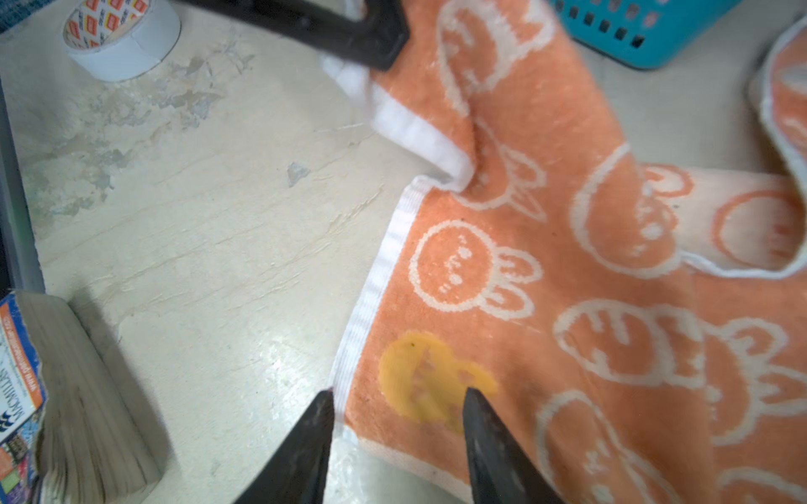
[INFO] the cloth seen at 589,284 sideways correction: 3.6 inches right
[INFO] gripper advance to level with the teal basket seen at 640,32: 5.4 inches
[INFO] Up/down to aim the fingers at the cloth seen at 589,284 (camera frame): up
[INFO] the teal basket seen at 640,32 horizontal offset from tool tip: 5.6 inches right
[INFO] Up/down (gripper camera) from the gripper's centerline to the teal basket seen at 640,32: up
[INFO] gripper approach distance the cloth seen at 589,284: 2.0 inches
